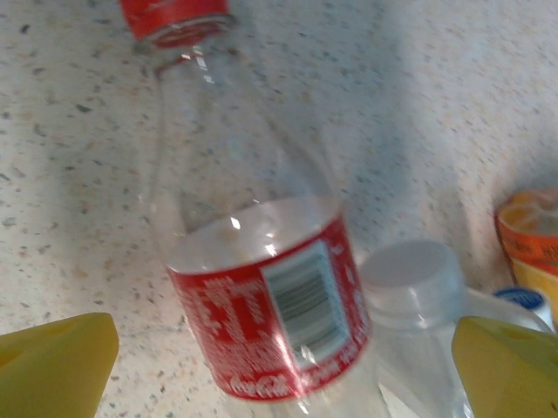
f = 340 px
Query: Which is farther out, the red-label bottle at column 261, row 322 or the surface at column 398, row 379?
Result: The surface at column 398, row 379
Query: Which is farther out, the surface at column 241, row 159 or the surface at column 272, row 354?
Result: The surface at column 241, row 159
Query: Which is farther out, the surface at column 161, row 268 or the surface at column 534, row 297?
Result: The surface at column 534, row 297
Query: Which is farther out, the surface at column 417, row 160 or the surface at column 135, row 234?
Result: The surface at column 417, row 160
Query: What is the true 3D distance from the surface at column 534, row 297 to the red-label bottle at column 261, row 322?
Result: 17.8 cm
